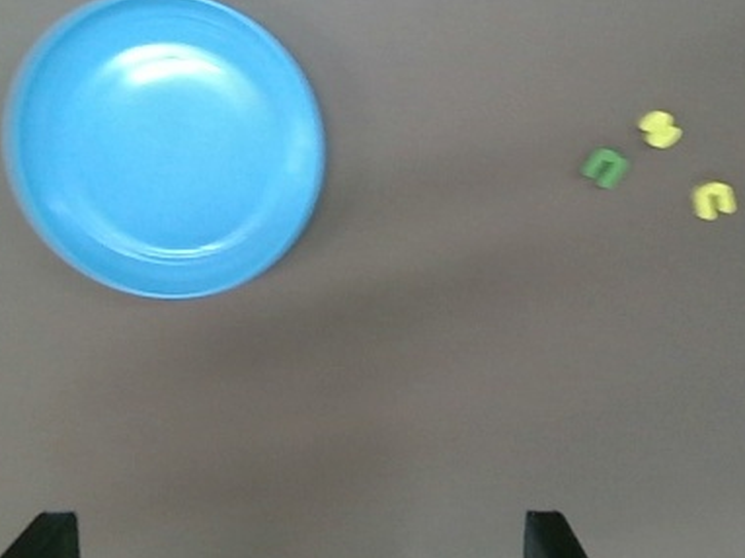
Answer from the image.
What's the forward offset of the blue plate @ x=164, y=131 from the fingertips along the tool axis (centimetres)? Tell me briefly.

34.2 cm along the approach axis.

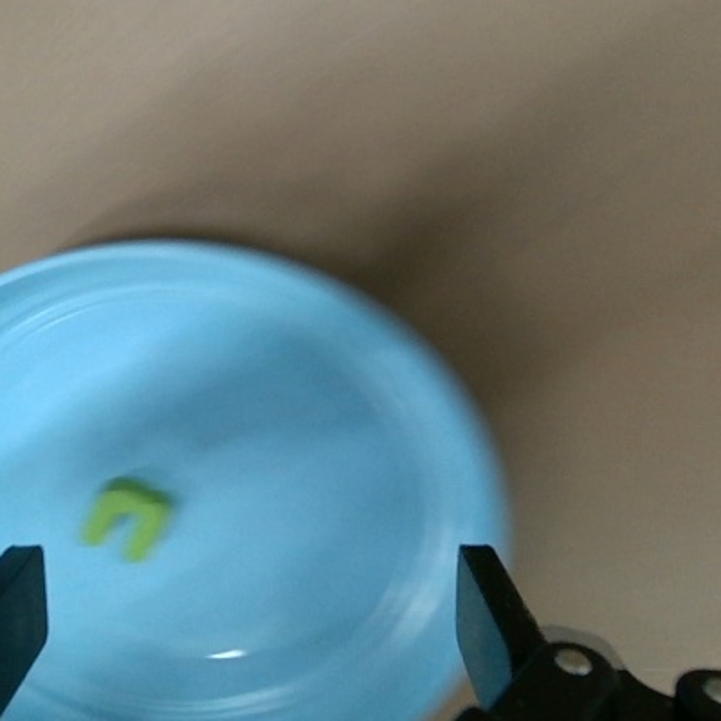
What's the forward offset of the blue plate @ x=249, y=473 from the fingertips along the tool axis (centimetres)? Tell me briefly.

5.2 cm along the approach axis.

